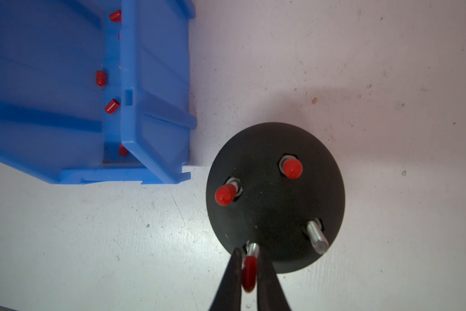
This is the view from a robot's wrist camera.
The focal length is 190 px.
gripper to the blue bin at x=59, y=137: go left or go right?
left
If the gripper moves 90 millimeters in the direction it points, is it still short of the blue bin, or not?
yes
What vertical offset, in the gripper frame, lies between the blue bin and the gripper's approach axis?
6 millimeters up
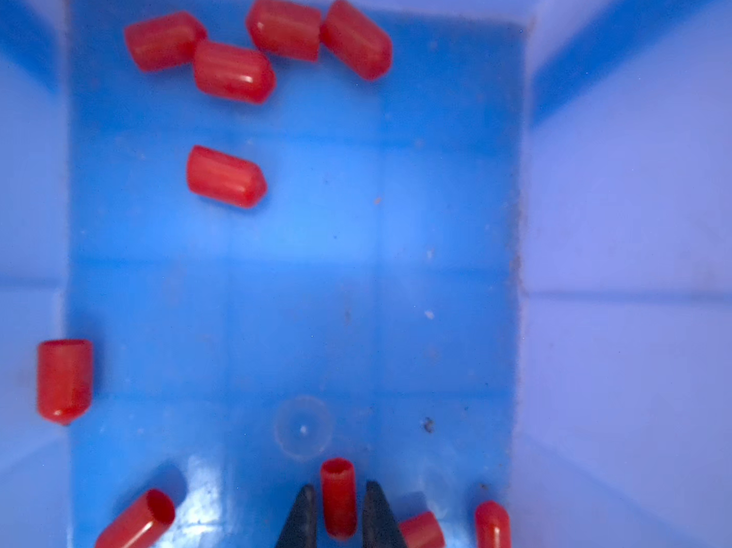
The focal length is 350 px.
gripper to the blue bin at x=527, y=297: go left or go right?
right
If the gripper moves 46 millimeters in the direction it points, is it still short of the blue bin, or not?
no
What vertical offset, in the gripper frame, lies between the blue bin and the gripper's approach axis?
45 millimeters up
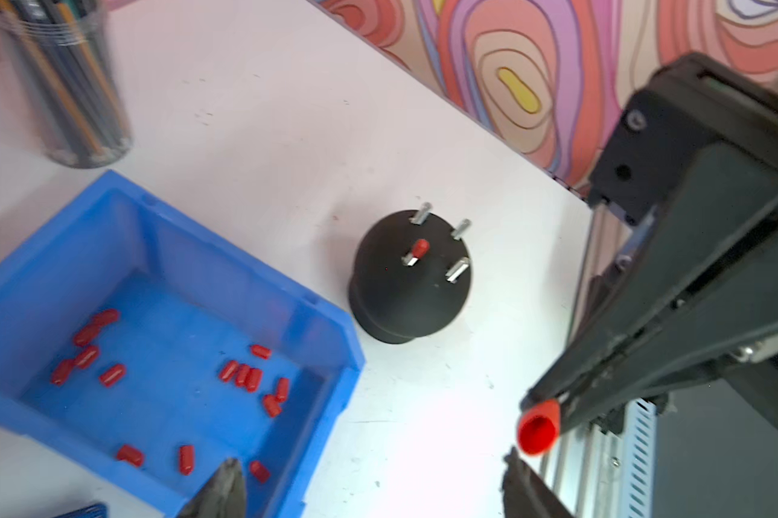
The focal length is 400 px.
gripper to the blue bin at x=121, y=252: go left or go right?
left
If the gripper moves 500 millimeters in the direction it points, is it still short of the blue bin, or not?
no
